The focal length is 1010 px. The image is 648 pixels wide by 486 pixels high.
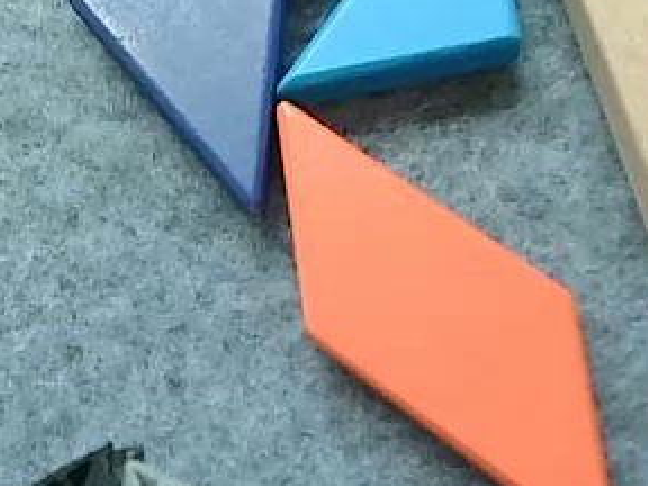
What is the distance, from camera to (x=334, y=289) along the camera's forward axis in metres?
0.14

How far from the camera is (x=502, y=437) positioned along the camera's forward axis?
0.441 ft

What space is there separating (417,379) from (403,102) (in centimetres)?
4.3

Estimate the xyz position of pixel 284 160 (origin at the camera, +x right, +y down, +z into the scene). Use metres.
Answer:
(-0.006, -0.012, 0.145)

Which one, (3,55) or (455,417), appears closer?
(455,417)

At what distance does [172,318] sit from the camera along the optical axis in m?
0.15

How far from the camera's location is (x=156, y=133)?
0.516 feet

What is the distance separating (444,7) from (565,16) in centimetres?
2.0

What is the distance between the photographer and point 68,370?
0.15 m

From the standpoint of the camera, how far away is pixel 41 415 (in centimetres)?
14.8

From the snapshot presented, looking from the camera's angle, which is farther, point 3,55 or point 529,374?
point 3,55

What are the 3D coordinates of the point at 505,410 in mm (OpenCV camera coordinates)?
(23, 22, 135)

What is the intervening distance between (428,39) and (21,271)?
0.07 meters

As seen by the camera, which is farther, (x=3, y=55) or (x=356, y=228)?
(x=3, y=55)

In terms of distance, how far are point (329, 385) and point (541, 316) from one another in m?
0.03

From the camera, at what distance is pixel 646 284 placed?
0.482 ft

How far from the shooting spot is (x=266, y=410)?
14.6 centimetres

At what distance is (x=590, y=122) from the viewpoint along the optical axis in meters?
0.15

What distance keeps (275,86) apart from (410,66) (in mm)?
19

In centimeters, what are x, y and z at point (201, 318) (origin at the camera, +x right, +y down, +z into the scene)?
(-1.8, 1.1, 15.0)
